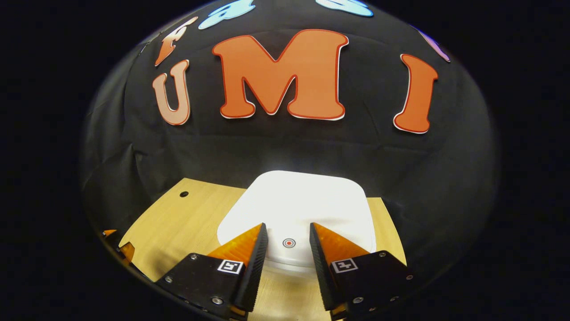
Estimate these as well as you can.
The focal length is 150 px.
> what depth is the point at (356, 232) at
[m] Tell me briefly.
0.15 m or so.
> Please tell me the depth of the point at (251, 78) as seen from the camera. [m] Tell me briefly.
0.29 m, roughly.
> Distance, the point at (251, 78) to the point at (295, 76), in m? Tell me briefly.
Around 0.11 m, point to point.
> How much further away from here is the point at (295, 76) than the point at (330, 232), in m? Answer in a sentence.
The gap is 0.15 m.
